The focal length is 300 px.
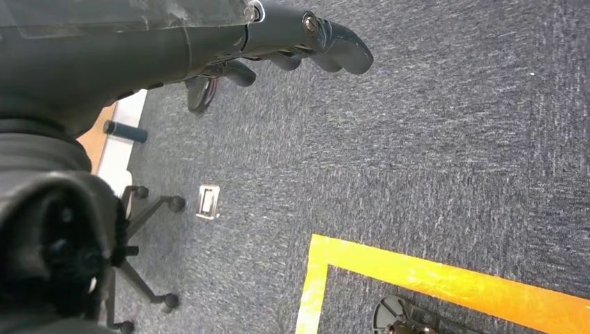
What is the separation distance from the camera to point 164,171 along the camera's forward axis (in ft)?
3.658

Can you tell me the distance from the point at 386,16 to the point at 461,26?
0.525ft

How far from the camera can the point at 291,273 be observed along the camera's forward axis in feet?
2.093

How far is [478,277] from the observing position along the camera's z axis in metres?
0.421

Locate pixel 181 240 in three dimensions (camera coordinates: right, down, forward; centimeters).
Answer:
(-37.0, 22.6, 95.6)

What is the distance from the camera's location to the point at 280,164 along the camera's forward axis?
71.8cm

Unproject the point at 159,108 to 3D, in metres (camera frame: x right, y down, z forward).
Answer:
(-0.573, -0.254, 1.248)

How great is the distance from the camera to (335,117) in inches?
25.37

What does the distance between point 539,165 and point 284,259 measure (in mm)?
483

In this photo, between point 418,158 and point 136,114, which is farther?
point 136,114

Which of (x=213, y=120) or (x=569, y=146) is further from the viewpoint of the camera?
(x=213, y=120)

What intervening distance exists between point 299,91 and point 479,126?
0.404m

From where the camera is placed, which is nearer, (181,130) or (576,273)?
(576,273)

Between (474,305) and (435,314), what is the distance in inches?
2.15

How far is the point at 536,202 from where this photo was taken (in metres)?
0.396

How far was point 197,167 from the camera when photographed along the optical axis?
0.973 metres

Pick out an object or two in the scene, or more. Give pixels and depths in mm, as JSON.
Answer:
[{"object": "carpet floor", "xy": [432, 160], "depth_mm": 497}]

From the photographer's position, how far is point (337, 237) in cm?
58.0
